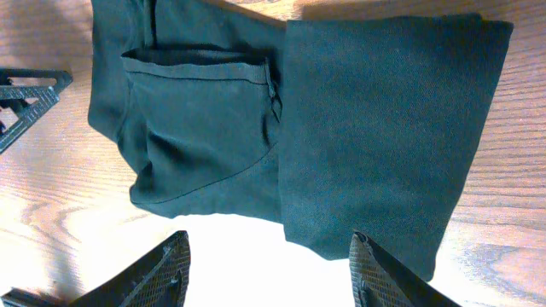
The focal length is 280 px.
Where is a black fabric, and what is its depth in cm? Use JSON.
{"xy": [302, 126], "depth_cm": 19.6}
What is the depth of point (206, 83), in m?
0.23
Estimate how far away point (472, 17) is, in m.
0.17
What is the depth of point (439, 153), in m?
0.17
